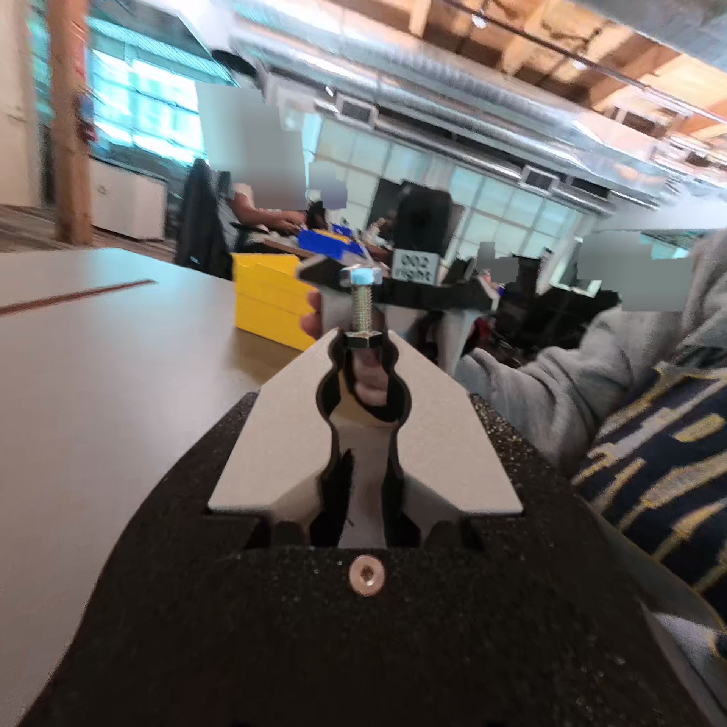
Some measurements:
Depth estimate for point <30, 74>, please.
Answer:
I'd estimate 324.9cm.
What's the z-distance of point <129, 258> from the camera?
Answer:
It's roughly 61.3cm from the lens.
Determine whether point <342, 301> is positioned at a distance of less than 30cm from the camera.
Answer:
yes
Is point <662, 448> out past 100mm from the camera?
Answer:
yes
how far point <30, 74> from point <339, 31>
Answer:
Roughly 335.4cm.
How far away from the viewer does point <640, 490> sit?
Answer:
22.8cm.
